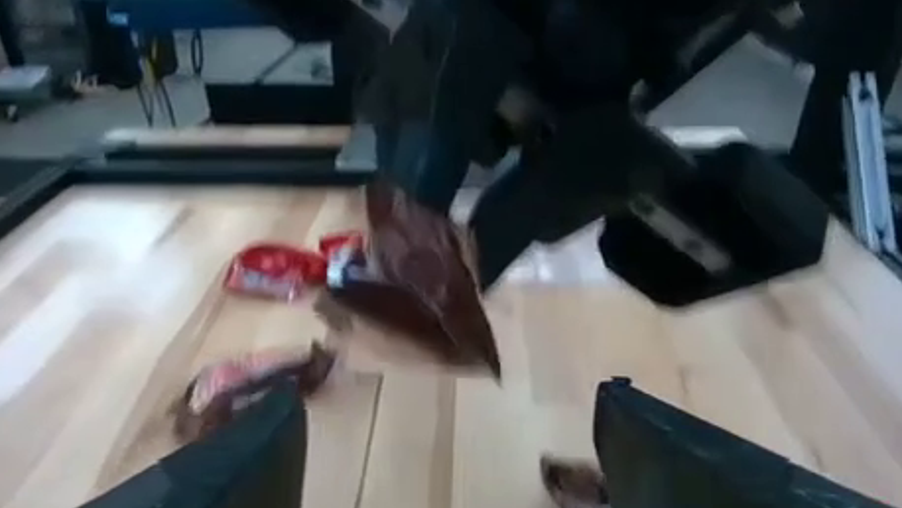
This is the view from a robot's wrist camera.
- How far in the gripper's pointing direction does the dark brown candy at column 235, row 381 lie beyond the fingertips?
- 21.0 cm or so.
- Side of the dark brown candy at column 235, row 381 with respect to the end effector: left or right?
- Hmm, left.
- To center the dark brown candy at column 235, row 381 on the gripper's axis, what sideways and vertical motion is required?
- Move the gripper 9.7 cm left and 10.4 cm down.
